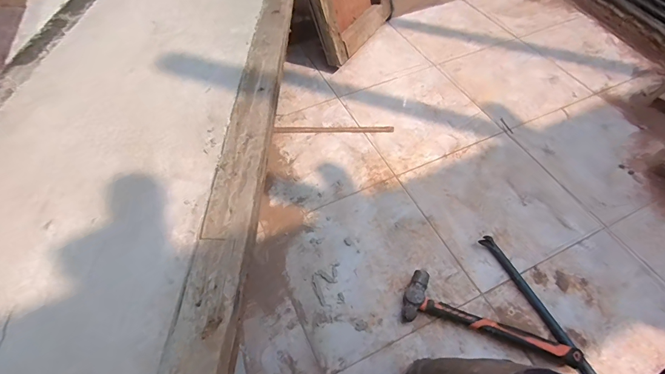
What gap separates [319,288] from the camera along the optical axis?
2.772ft

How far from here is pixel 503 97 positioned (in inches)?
46.91

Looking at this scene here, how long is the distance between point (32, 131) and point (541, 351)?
1037 mm

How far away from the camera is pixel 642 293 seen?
0.778 m

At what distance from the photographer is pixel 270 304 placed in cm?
83.2

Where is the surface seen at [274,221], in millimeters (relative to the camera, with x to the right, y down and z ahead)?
(-152, 93, 966)

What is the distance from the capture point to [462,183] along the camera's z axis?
3.271ft

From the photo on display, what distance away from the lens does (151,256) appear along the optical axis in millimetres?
497

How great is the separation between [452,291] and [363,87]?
0.764m

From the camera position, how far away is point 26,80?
746 millimetres

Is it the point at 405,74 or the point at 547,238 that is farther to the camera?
the point at 405,74

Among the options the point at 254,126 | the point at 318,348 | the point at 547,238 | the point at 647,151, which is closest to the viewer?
the point at 254,126

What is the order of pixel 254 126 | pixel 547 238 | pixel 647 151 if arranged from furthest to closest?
pixel 647 151, pixel 547 238, pixel 254 126

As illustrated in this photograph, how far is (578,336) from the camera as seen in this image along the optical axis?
72.6 centimetres

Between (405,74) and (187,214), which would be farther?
(405,74)

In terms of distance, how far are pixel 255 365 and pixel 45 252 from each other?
1.431ft

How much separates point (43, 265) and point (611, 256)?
1.131m

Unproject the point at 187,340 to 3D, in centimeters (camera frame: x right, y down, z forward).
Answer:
(-16.6, 17.8, 41.9)

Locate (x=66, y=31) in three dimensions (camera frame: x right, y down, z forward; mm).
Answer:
(-586, -343, 852)

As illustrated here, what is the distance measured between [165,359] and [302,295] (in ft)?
1.468

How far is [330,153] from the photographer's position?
1.098 m

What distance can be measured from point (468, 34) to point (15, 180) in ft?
4.741
